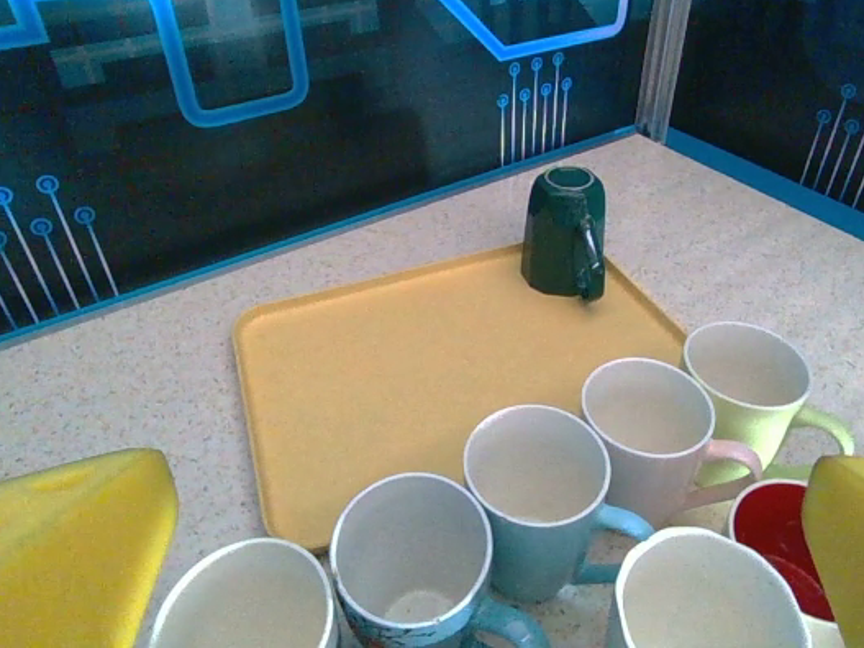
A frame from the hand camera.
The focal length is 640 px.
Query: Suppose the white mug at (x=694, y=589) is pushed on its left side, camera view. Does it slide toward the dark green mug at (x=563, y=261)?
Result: No
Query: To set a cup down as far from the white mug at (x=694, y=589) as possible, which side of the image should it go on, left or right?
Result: Left
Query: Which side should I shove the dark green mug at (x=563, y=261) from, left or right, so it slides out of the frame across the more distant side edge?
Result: Right
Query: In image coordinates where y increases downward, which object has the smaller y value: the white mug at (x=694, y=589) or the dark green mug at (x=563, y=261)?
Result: The dark green mug
